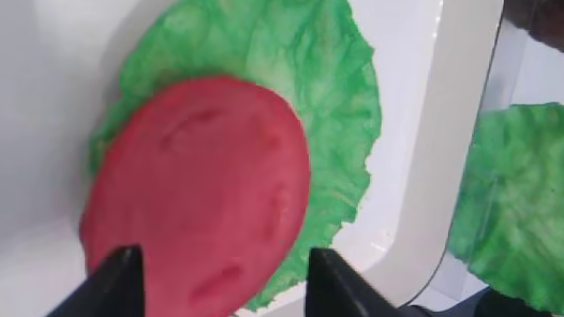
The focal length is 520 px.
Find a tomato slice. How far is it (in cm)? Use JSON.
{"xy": [201, 202], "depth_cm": 14.4}
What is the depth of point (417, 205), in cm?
27.7
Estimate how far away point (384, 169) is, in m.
0.261
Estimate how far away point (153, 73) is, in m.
0.145
